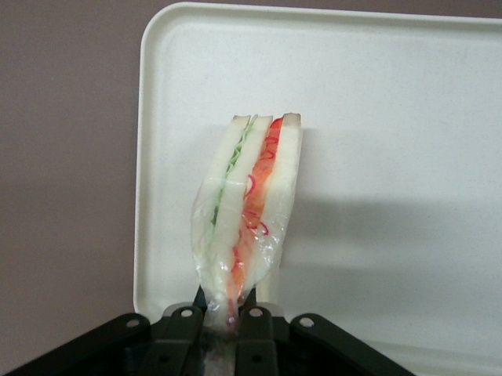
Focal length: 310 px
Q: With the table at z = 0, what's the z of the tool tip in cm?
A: 8.8 cm
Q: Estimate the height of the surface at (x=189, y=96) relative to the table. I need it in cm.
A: 0.0 cm
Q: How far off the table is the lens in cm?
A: 24.0 cm
